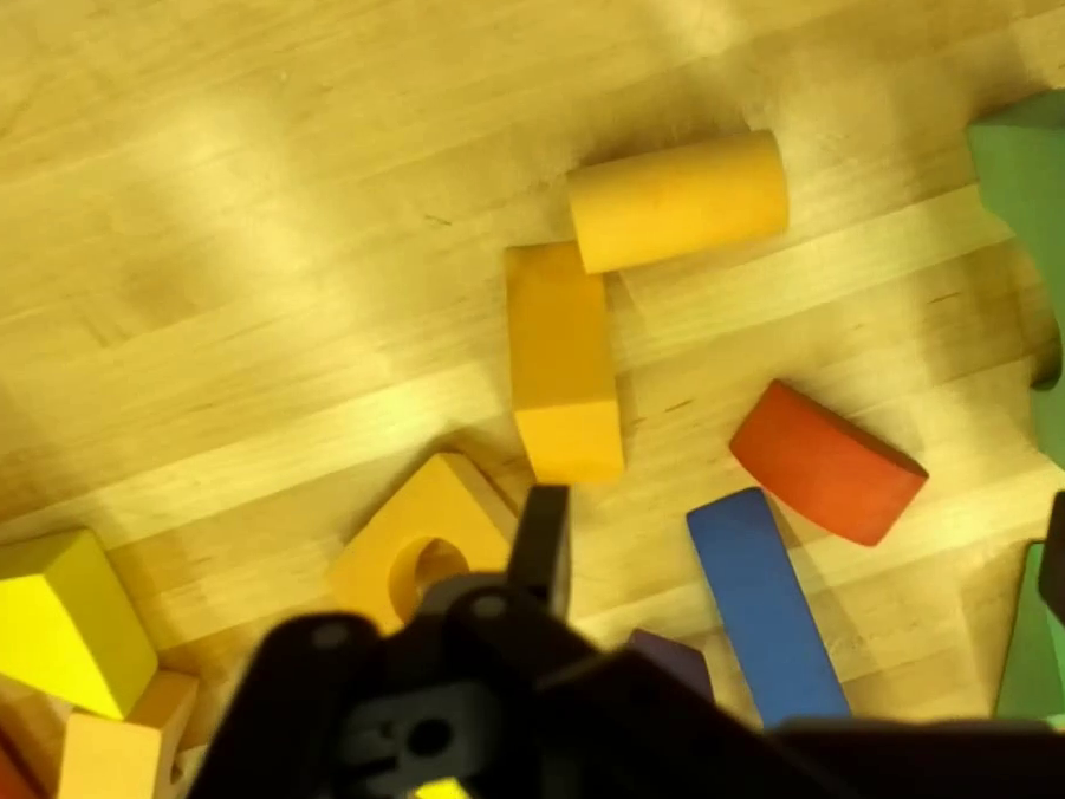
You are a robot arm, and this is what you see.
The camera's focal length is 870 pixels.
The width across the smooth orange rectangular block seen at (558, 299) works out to 37 mm.
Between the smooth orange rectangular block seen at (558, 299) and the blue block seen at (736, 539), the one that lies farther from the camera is the blue block.
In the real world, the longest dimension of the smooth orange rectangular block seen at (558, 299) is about 96 mm.
